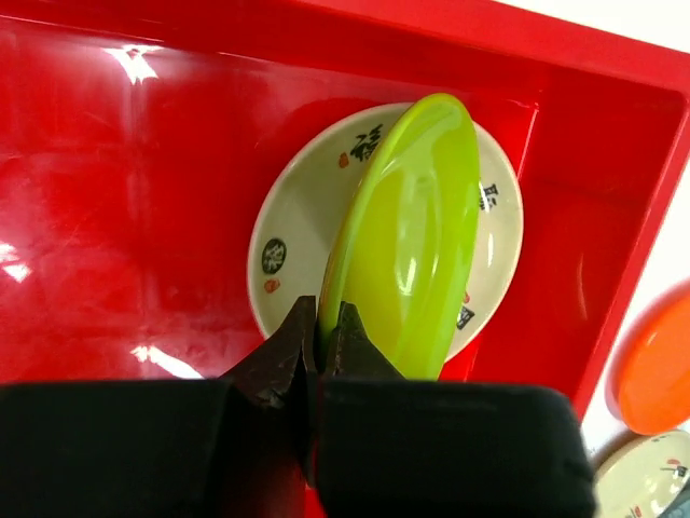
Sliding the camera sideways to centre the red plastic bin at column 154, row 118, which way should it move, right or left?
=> left
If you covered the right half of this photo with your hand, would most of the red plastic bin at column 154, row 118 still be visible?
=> yes
